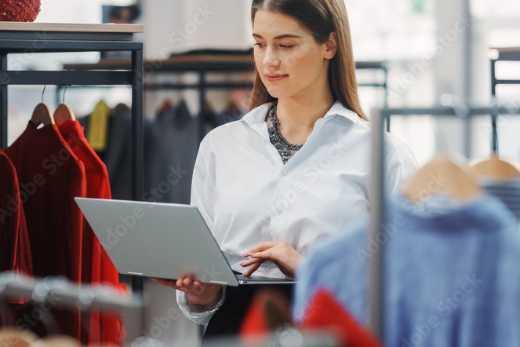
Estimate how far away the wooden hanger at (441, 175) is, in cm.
92.0
